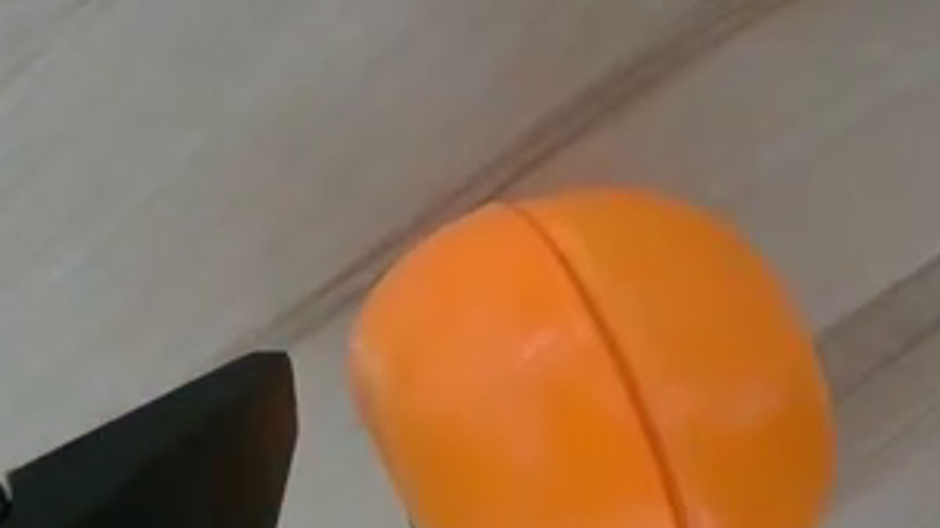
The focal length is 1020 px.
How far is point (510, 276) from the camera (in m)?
0.10
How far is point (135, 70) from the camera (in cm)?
13.4
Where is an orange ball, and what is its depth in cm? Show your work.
Position in the image: (594, 423)
Edges: (406, 509), (802, 322)
Size in the image = sqrt((802 - 406)^2 + (509 - 322)^2) = 438 px
Actual size: about 4.5 cm
Distance from the camera = focal length * actual size / size in the image = 1020 * 4.5 / 438 = 10.5 cm
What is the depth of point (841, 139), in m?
0.14
